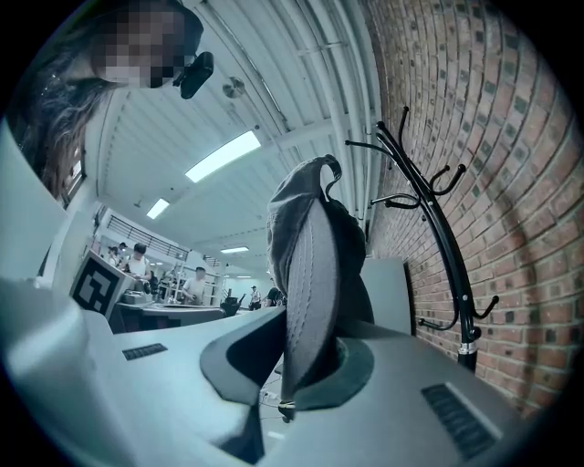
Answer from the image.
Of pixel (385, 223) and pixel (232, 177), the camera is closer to pixel (385, 223).
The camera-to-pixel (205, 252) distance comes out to 4.13 m.
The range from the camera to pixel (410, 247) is 1.04 m.
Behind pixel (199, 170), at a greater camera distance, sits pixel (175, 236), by 2.44 m.
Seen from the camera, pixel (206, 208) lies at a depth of 2.84 m.
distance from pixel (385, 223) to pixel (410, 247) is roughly 0.81 m
